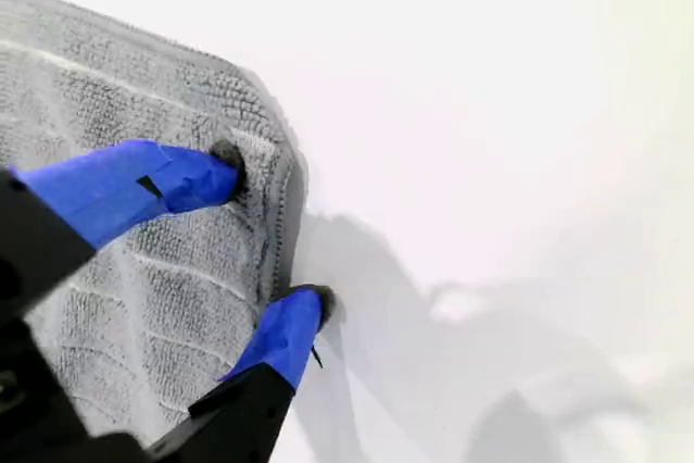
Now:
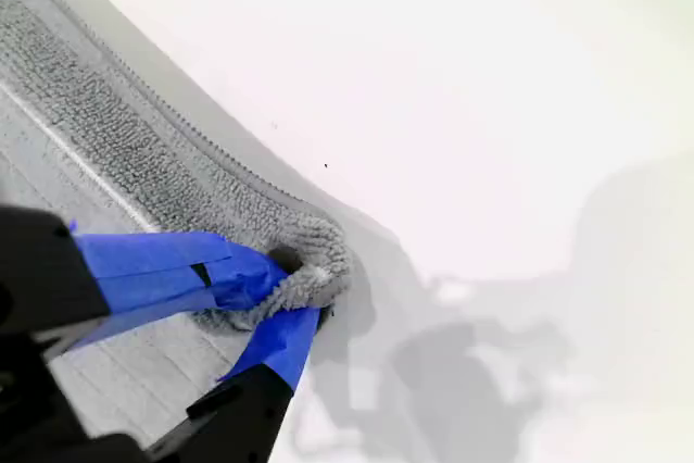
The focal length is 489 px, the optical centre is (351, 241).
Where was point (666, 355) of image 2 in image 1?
out of view
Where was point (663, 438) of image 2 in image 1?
out of view
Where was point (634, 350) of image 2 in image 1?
out of view
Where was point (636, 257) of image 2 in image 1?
out of view
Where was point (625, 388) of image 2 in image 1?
out of view
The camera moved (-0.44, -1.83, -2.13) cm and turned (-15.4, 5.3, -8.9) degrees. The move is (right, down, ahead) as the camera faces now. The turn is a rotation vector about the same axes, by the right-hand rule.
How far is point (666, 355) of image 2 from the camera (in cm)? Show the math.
Same point in image 1: out of view, so can't triangulate
Depth by eye ≈ 14.3 cm
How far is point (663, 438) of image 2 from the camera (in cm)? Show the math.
Same point in image 1: out of view, so can't triangulate
Depth by eye ≈ 15.4 cm
